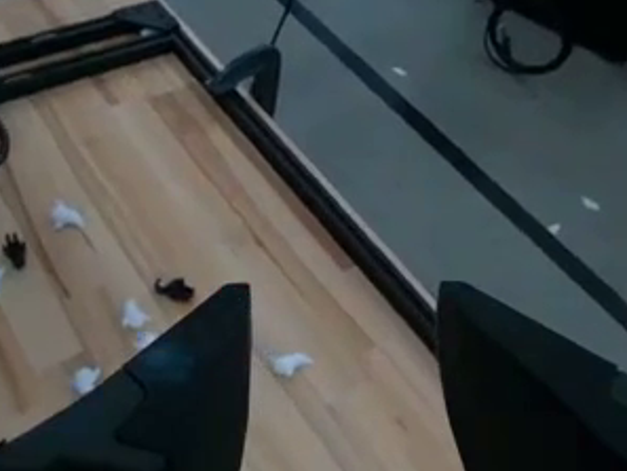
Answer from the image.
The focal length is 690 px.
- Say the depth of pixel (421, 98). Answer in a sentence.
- It's about 7.2 ft away.
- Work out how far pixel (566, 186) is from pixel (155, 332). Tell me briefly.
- Roughly 5.7 ft in a straight line.
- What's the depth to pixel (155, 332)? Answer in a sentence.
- I'd estimate 1.9 ft.
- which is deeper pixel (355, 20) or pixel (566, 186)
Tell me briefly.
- Looks like pixel (355, 20).
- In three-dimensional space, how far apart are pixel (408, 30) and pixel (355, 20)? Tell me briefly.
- Just about 0.6 ft.
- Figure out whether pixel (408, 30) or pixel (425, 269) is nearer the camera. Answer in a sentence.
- It looks like pixel (425, 269) is nearer.
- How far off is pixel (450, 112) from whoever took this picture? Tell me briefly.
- Depth: 7.2 ft.
